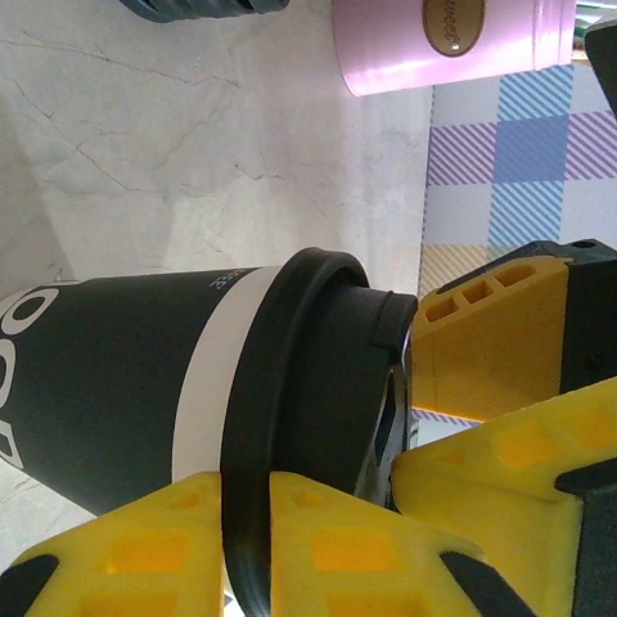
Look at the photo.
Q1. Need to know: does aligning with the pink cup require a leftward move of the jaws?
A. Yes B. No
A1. B.

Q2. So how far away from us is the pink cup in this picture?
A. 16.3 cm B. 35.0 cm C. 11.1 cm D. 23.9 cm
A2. B.

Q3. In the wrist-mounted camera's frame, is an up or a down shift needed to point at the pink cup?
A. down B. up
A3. B.

